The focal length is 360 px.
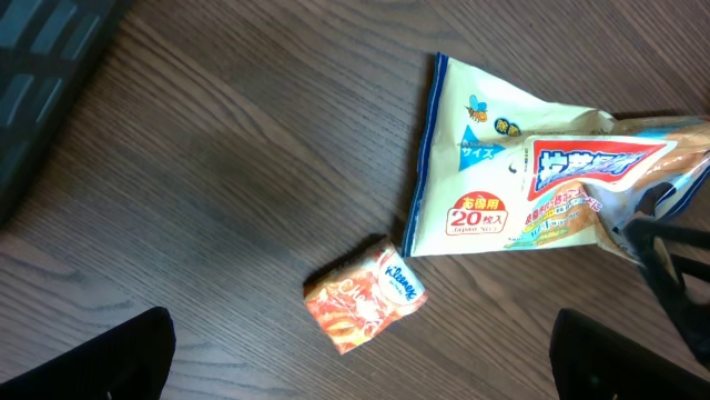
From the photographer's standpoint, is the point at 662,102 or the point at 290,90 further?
the point at 662,102

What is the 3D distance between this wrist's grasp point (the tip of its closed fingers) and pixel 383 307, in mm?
159

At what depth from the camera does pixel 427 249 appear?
25.2 centimetres

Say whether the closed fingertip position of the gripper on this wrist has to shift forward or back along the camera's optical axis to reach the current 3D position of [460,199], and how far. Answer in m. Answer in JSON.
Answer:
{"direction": "forward", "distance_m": 0.145}

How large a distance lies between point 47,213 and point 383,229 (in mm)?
224

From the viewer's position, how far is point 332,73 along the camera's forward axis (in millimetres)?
240

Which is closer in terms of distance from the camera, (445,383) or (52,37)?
(52,37)

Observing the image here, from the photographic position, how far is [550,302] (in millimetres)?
301

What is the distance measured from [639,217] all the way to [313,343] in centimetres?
25.4

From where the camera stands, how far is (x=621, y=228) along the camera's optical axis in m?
0.252

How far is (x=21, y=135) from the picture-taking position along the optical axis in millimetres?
178

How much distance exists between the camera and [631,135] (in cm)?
24.5

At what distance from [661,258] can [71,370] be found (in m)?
0.298

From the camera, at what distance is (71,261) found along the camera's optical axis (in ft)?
0.788

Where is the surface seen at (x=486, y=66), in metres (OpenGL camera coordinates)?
(0.092, 0.095, -0.253)

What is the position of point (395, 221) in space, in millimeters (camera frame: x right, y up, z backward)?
(29, -15, -267)

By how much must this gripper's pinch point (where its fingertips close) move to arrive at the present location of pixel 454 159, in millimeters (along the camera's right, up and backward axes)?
(66, 61, -143)

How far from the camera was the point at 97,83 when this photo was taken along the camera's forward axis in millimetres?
221

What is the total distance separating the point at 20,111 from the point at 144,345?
159 mm

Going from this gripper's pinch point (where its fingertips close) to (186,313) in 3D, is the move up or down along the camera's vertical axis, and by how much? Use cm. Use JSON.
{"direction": "down", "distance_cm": 4.8}

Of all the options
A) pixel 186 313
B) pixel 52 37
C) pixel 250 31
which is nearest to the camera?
pixel 52 37

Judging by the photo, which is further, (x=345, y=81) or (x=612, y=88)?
(x=612, y=88)

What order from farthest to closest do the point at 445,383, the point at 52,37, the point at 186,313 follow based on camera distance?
the point at 445,383
the point at 186,313
the point at 52,37

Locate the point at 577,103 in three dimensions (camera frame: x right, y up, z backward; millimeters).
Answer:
(166, 73, -269)

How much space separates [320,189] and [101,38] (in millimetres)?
153

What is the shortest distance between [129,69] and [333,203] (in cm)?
15.5

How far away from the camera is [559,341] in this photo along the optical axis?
86mm
